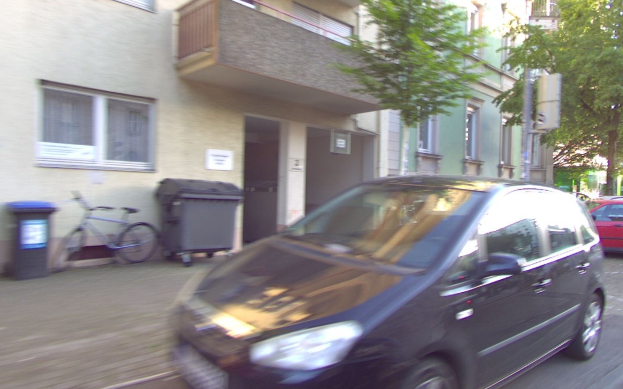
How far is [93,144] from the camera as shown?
7.25 m

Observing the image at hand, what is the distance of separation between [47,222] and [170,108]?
2.94m

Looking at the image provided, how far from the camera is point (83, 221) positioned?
6.79 metres

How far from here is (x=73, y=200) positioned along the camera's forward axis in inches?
274

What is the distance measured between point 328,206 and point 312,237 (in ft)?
2.02

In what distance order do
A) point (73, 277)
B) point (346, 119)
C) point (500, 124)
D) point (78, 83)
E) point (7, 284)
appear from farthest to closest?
point (500, 124), point (346, 119), point (78, 83), point (73, 277), point (7, 284)

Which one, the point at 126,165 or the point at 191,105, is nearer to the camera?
the point at 126,165

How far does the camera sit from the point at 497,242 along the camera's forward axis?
3.38m

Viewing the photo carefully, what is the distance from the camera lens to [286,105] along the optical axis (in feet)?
32.8

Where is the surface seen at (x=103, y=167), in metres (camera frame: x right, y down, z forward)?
(-3.48, -0.43, 7.22)

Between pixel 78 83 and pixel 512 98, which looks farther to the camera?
pixel 512 98

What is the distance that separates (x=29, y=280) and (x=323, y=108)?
725 cm

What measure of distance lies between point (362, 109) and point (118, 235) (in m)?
6.61

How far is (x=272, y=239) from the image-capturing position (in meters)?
3.14

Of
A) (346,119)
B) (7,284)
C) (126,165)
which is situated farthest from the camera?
(346,119)

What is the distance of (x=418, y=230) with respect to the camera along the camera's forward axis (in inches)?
167

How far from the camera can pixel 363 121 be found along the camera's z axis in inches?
469

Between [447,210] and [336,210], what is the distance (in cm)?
90

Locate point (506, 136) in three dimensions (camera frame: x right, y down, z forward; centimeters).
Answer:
(889, -252, 1958)

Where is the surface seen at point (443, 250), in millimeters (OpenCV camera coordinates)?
(1477, 601, 4795)

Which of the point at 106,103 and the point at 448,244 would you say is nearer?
the point at 448,244

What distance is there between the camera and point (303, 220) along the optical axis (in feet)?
11.4

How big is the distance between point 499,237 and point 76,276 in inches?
223
